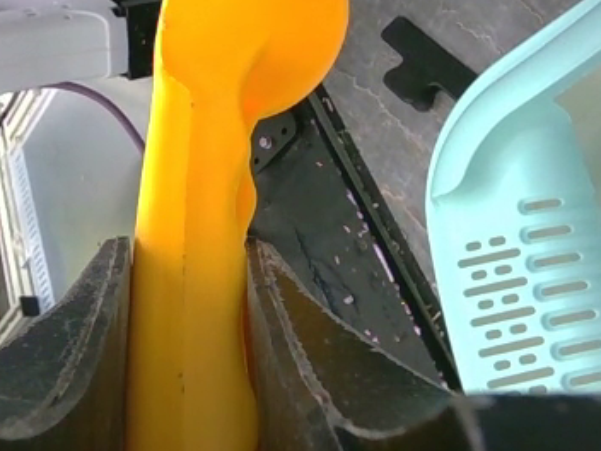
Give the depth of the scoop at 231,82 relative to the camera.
About 0.164m.
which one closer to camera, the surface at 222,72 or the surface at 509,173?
It looks like the surface at 222,72 is nearer.
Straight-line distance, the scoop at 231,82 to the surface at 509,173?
Roughly 0.231m in a straight line.
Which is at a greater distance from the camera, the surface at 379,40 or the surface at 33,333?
Looks like the surface at 379,40.
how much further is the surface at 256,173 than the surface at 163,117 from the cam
0.491m.
